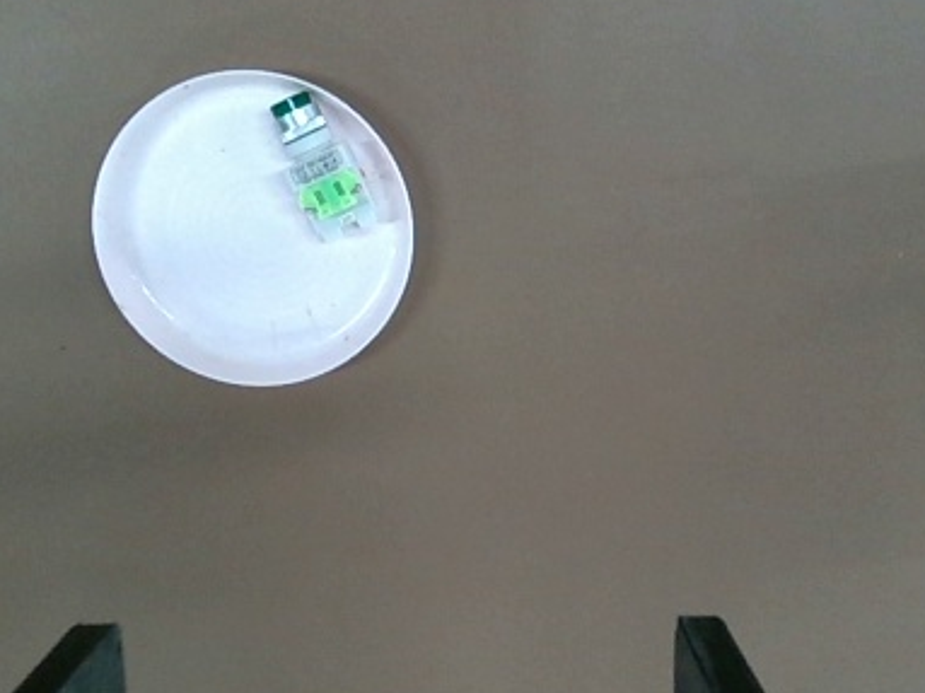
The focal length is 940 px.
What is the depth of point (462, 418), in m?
0.587
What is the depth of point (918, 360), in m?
0.578
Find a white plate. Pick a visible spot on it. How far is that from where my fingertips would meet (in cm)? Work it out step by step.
Where the fingertips would meet: pixel (405, 642), depth ~ 16.4 cm
White plate: pixel (218, 266), depth ~ 56.1 cm
Ahead = object depth - fingertip depth = 56.1 - 16.4 = 39.7 cm
Right of the fingertips ~ -13.7 cm
Down from the fingertips ~ -7.5 cm
Total distance = sqrt(ahead**2 + right**2 + down**2) = sqrt(39.7**2 + (-13.7)**2 + (-7.5)**2) = 42.7 cm
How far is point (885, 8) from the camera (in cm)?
52.6
